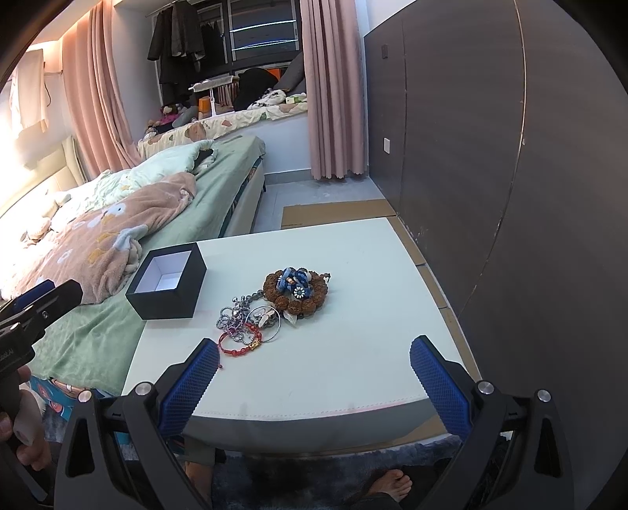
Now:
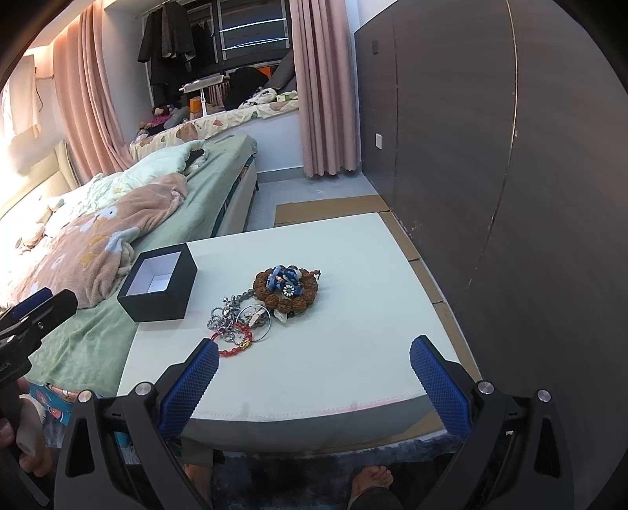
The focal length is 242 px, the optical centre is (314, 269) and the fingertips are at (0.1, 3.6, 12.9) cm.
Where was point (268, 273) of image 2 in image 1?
[278, 274]
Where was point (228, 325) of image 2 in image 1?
[238, 325]
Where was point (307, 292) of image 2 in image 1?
[317, 294]
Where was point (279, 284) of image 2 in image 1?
[290, 285]
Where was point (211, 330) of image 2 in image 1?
[220, 329]
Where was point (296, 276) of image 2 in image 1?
[307, 279]
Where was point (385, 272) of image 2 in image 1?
[393, 277]
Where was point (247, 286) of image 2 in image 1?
[256, 287]
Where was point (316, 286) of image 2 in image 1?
[325, 289]
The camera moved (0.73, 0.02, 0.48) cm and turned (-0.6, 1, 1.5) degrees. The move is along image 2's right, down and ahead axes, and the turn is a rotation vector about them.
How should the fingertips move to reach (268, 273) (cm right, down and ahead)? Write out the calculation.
Match in image 1: (278, 274)
Lens distortion: small
With the camera's turn undone = (278, 274) rotated by (0.6, -1, -1.5) degrees = (274, 272)
Disparity in x = 274 - 268 = 6 px, too small to triangulate
Depth by eye: about 34.0 cm
Right of the camera = (x - centre x) * depth / focal length = (268 - 314) * 34.0 / 242 = -6.5 cm
Down from the camera = (y - centre y) * depth / focal length = (273 - 269) * 34.0 / 242 = 0.6 cm
Offset = (right, down, depth) - fingertips = (-6.5, 0.6, 34.0) - (0.1, 3.6, 12.9) = (-6.6, -3.0, 21.1) cm
Is that point where the fingertips would close? no
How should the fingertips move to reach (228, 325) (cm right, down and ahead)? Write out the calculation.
Match in image 1: (238, 325)
Lens distortion: small
With the camera's turn undone = (238, 325) rotated by (0.6, -1, -1.5) degrees = (235, 325)
Disparity in x = 235 - 228 = 7 px, too small to triangulate
Depth by eye: about 30.4 cm
Right of the camera: about -11.5 cm
Down from the camera: about 7.6 cm
Offset = (right, down, depth) - fingertips = (-11.5, 7.6, 30.4) - (0.1, 3.6, 12.9) = (-11.6, 4.0, 17.5) cm
Is that point where the fingertips would close? no
